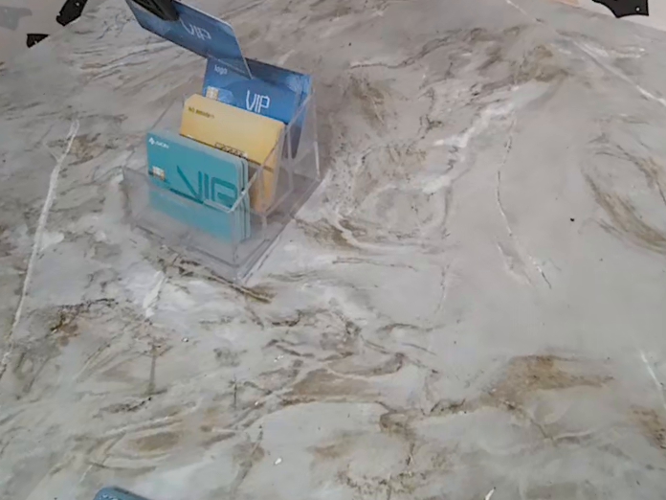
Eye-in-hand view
<question>Could you estimate how far point (392, 220) is from the camera?</question>
<answer>From the viewpoint of this photo, point (392, 220) is 0.438 m away.</answer>
<question>Would point (324, 397) be more than 0.77 m from the camera in this shot? True or false?</question>
<answer>false</answer>
<question>Based on this photo, what's the distance between point (324, 397) and point (428, 391)?</question>
<answer>The distance separating point (324, 397) and point (428, 391) is roughly 0.058 m.</answer>
<question>distance camera point (344, 198)</question>
<answer>Point (344, 198) sits 0.463 m from the camera.</answer>
<question>When you look at this picture and think about how far things are from the camera, which would you say is nearer, point (362, 112) or point (62, 22)?</question>
<answer>Between point (62, 22) and point (362, 112), the nearer to the camera turns out to be point (362, 112).</answer>
